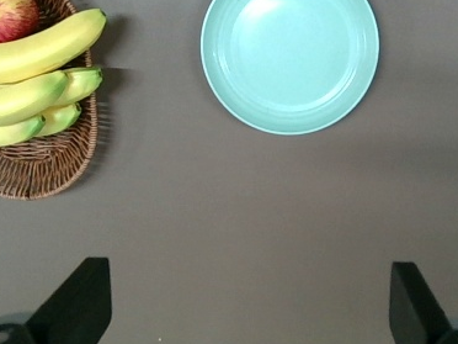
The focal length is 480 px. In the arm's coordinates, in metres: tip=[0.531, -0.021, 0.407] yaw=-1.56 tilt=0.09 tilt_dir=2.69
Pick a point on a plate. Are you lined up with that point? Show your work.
Plate: at (289, 35)
Where the gripper would land: (286, 102)
Error right in the image: about 0.005 m
Error up in the image: about 0.078 m
Image right, in the arm's axes = (cos(yaw), sin(yaw)) = (cos(-1.56), sin(-1.56)) = (0.011, -1.000)
Image up, in the arm's axes = (-sin(yaw), cos(yaw)) = (1.000, 0.011)
Move = error right * image right + error up * image up = 0.005 * (0.011, -1.000) + 0.078 * (1.000, 0.011) = (0.078, -0.004) m
New position = tip + move = (0.531, -0.021) + (0.078, -0.004) = (0.609, -0.025) m
Distance to move = sqrt(0.078^2 + (-0.004)^2) = 0.078 m
Lined up (within 0.02 m)? 0.078 >= 0.02, so no
